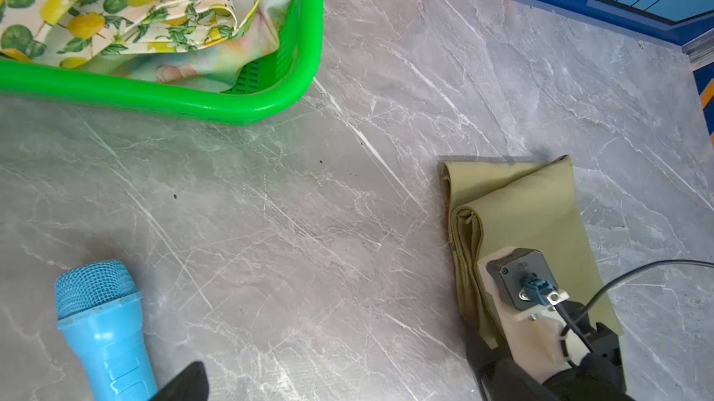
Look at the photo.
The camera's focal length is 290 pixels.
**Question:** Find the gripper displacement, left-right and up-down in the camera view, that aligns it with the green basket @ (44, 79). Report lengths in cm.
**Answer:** left by 18, up by 7

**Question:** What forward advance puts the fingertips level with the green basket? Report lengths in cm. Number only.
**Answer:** 12

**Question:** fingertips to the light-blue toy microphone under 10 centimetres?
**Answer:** No.

